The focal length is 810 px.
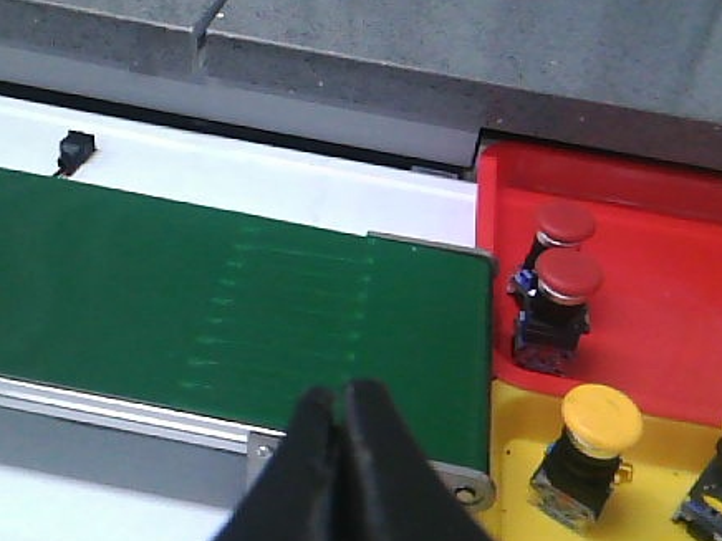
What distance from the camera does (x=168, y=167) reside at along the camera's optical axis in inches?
24.56

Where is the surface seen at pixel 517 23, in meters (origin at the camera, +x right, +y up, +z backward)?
(0.130, 0.204, -0.672)

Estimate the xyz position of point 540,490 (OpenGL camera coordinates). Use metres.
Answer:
(0.092, -0.113, -0.432)

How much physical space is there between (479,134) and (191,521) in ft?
1.199

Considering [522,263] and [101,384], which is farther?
[522,263]

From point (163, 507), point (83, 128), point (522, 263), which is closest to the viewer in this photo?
point (163, 507)

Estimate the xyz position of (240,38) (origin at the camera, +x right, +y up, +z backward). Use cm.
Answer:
(-8.9, 17.2, -59.6)

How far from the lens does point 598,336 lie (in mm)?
539

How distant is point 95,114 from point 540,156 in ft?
1.190

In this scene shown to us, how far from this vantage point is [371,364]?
1.350ft

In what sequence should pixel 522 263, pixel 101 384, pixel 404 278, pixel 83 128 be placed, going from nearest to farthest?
pixel 101 384 → pixel 404 278 → pixel 522 263 → pixel 83 128

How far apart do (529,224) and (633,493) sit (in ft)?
0.744

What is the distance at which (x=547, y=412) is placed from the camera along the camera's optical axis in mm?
464

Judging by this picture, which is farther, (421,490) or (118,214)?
(118,214)

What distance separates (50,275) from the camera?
16.80 inches

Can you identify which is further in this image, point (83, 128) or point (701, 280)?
point (83, 128)

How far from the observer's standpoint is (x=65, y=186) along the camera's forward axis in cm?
48.1

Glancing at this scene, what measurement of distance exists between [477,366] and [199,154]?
323mm

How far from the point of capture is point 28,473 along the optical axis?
1.378 ft

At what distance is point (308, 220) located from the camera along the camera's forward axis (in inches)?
23.51

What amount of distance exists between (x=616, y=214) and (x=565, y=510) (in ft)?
0.950

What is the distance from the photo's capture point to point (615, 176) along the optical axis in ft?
2.076

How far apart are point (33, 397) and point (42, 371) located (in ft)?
0.041
